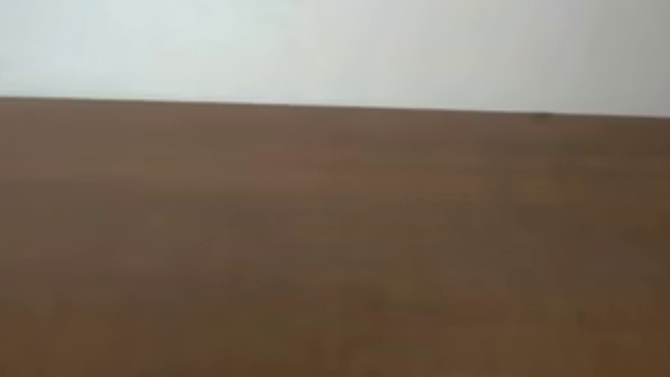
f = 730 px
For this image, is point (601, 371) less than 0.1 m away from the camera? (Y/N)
N.
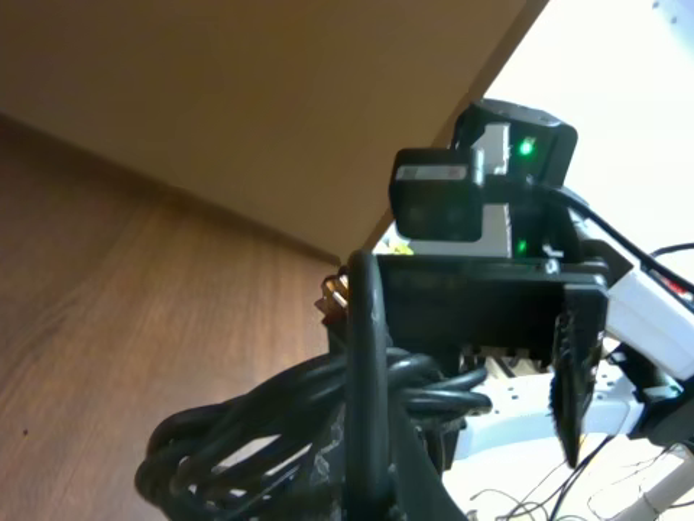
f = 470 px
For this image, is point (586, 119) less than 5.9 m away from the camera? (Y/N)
Y.
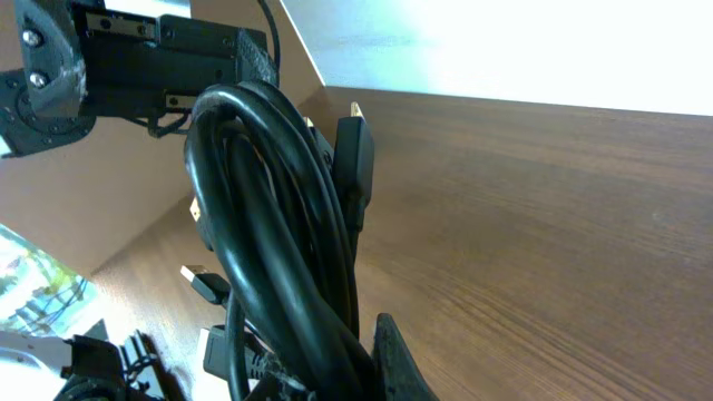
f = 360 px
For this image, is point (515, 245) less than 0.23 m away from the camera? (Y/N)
N.
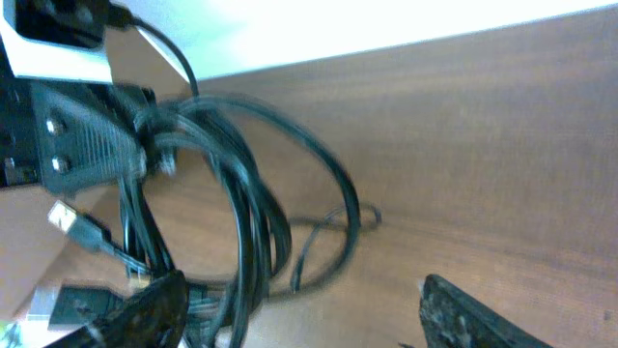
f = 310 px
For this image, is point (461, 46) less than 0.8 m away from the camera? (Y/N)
Y.
